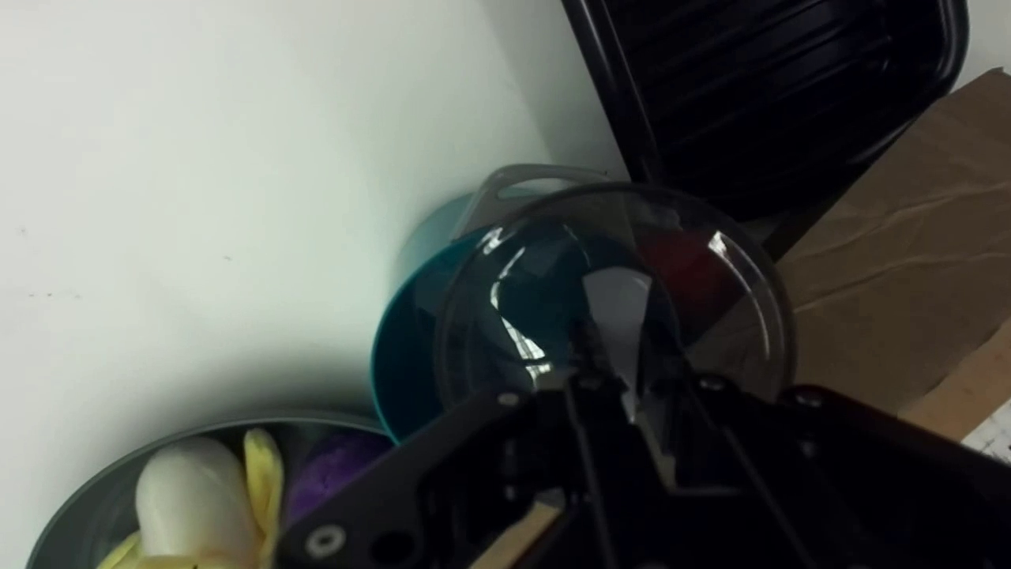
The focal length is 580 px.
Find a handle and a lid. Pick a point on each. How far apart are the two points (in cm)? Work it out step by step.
Handle: at (493, 206), depth ~ 19.3 cm
Lid: at (619, 258), depth ~ 17.4 cm
Difference across the image ~ 4.2 cm
Depth difference = 19.3 - 17.4 = 1.9 cm
Total distance = sqrt(difference across the image**2 + depth difference**2) = sqrt(4.2**2 + 1.9**2) = 4.6 cm
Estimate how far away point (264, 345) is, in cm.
28.1
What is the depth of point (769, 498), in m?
0.09
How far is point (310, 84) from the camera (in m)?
0.24
